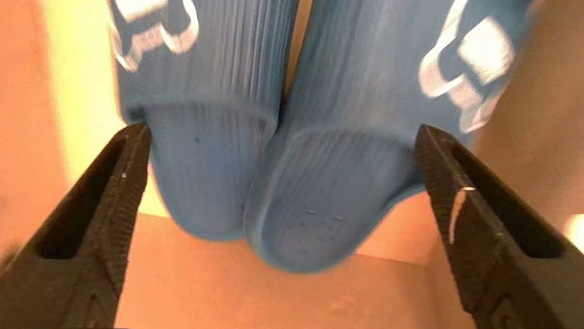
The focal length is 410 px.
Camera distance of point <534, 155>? approx. 198 millimeters
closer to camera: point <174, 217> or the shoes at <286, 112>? the shoes at <286, 112>
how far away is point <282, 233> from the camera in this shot approx. 297 millimeters
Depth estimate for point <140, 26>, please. approx. 208 millimeters
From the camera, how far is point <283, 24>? approx. 211 millimeters
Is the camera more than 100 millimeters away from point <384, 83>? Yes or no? yes
